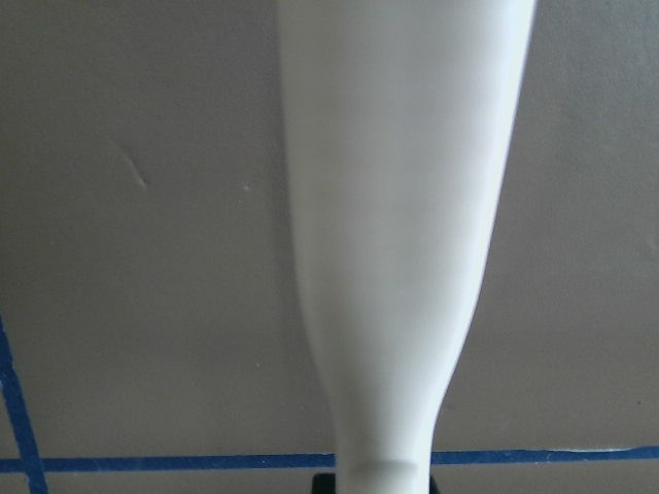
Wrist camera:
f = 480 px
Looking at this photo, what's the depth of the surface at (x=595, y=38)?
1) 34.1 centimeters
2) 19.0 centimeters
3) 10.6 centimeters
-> 2
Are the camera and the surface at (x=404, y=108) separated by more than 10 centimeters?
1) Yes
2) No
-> 1
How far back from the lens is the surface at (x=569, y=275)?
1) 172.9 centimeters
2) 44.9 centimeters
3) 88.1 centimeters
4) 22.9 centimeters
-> 4
